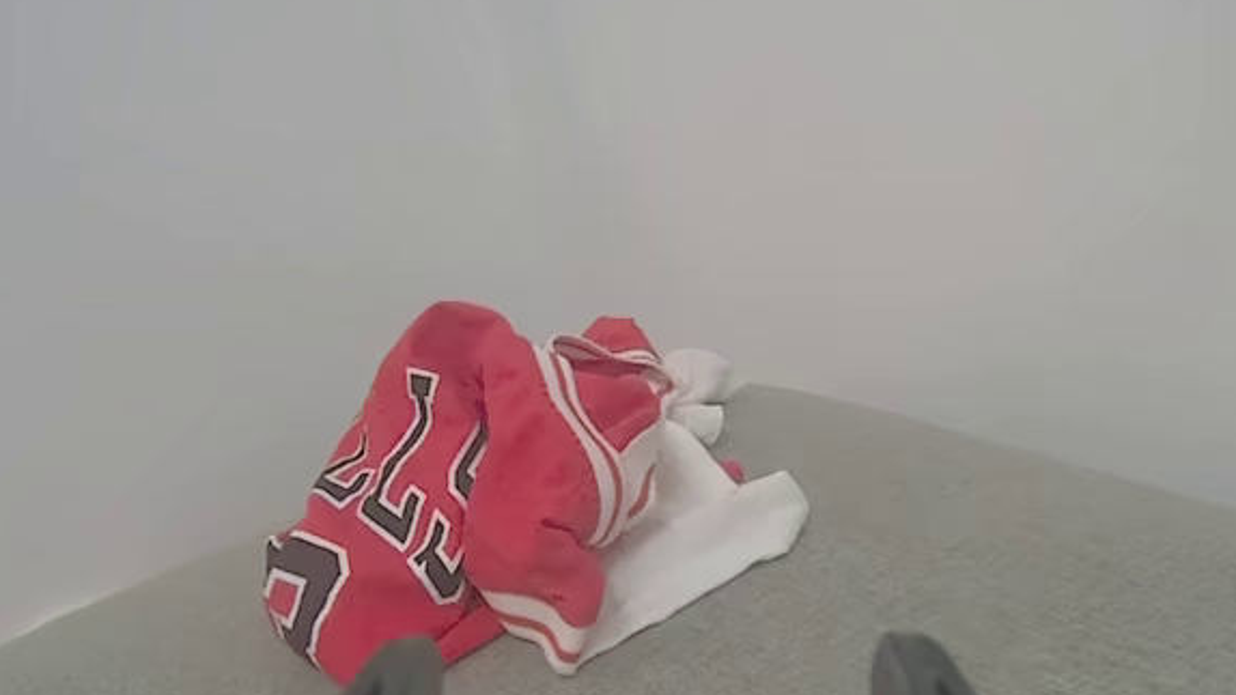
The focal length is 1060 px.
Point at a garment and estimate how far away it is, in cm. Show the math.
Pixel: (502, 465)
Edge pixels: (525, 339), (536, 645)
Size in the image = √((536 - 525)² + (645 - 339)²) = 306 px
Real size ≈ 10.9 cm
Depth = focal length · real size / size in the image = 1060 · 10.9 / 306 = 37.8 cm
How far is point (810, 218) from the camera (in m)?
0.693
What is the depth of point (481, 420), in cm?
39.1
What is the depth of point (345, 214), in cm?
94.2
